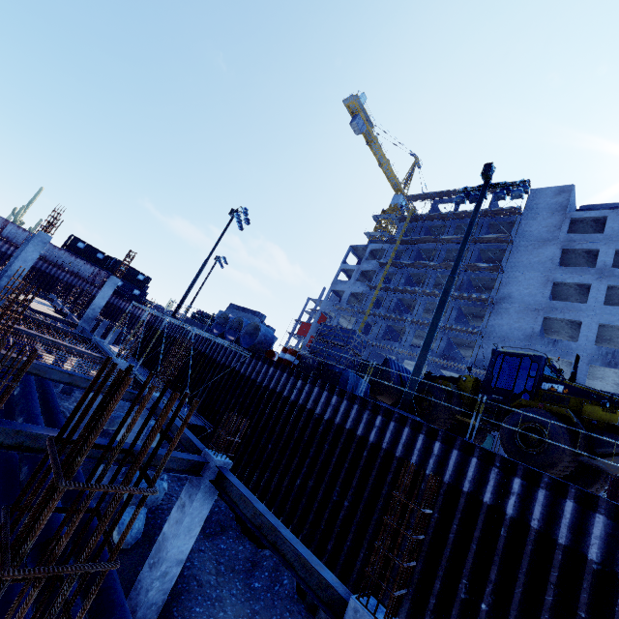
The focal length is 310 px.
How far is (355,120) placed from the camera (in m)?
54.9

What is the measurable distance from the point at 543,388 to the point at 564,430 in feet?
7.30

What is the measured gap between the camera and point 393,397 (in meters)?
15.3

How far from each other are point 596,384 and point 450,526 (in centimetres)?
3370

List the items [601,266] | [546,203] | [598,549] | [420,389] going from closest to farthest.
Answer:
[598,549] → [420,389] → [601,266] → [546,203]

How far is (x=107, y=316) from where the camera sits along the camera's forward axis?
44.6m

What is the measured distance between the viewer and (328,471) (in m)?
10.7

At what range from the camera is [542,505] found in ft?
23.6

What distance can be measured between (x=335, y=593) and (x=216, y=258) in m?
44.2

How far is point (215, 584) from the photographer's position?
8.84 m

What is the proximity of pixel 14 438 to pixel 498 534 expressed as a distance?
408 inches

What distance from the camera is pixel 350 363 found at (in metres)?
14.0

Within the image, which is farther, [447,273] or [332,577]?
[447,273]

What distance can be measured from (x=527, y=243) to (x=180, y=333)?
37.1 metres

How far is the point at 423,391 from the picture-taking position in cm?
1347

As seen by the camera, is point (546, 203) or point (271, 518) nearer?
point (271, 518)

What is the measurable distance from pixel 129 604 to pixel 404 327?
118 ft

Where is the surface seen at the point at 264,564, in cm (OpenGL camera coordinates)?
(-145, -820, -995)

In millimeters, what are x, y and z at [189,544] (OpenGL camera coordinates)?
(-3003, -5849, -7719)

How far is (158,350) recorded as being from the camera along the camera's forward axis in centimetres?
2298

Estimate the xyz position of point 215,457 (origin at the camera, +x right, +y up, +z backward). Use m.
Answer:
(-2.43, -3.83, -7.98)

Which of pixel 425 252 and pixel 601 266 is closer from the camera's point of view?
pixel 601 266

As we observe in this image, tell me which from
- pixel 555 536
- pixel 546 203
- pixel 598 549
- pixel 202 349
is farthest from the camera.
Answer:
pixel 546 203
